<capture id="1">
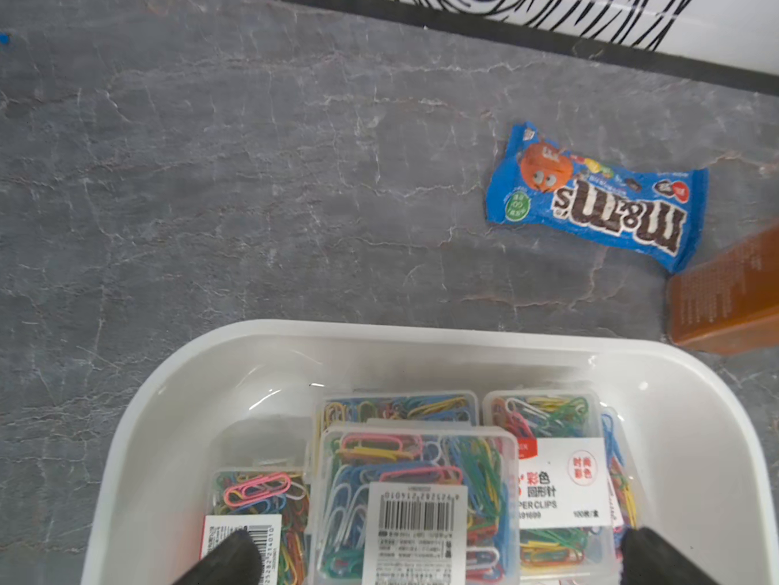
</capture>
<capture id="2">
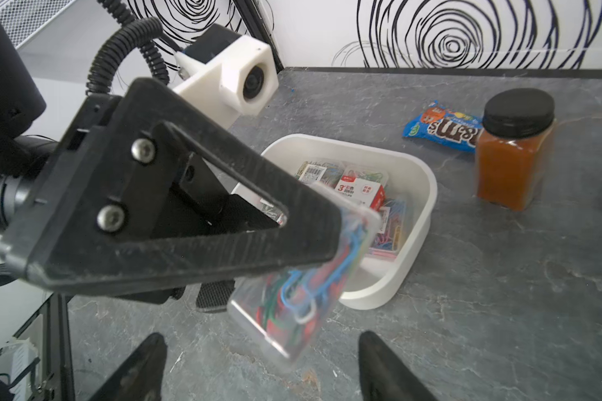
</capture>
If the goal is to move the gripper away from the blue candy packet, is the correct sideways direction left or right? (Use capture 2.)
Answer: left
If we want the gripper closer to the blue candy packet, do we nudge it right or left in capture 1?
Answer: right
